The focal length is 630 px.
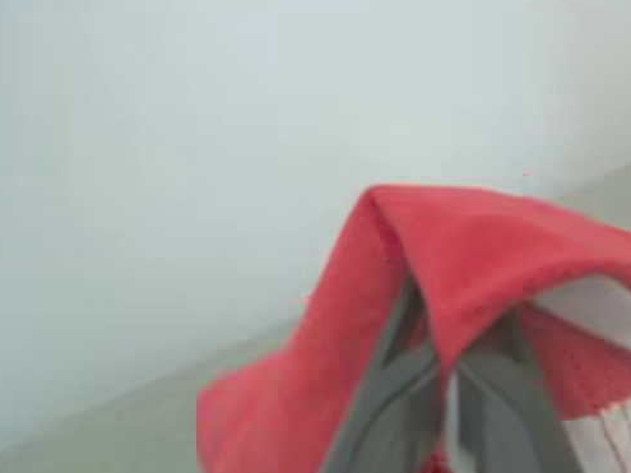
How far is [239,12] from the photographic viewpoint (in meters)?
0.520

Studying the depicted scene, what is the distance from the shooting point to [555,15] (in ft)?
2.146

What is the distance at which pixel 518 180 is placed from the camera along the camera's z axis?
697 millimetres

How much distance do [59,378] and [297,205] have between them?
0.796 ft

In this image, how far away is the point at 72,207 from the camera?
0.514 metres

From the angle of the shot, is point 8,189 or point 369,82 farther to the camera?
point 369,82

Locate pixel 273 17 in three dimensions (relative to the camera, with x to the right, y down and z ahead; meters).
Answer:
(-0.032, -0.181, 0.532)

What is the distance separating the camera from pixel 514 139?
68.0 centimetres

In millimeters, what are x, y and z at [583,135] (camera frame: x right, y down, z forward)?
(329, -126, 724)

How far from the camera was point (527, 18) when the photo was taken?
2.098ft

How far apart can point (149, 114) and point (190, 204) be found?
80 millimetres

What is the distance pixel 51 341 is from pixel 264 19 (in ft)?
1.016

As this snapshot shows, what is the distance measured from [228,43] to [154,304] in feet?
0.741

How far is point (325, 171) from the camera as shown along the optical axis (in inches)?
23.43

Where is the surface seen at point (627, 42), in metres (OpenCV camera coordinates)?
(0.381, -0.241, 0.709)

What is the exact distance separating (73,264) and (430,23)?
379mm

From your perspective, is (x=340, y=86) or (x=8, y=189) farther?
(x=340, y=86)

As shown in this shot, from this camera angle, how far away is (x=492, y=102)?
65.3cm

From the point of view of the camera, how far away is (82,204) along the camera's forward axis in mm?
516

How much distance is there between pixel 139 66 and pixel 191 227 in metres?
0.135
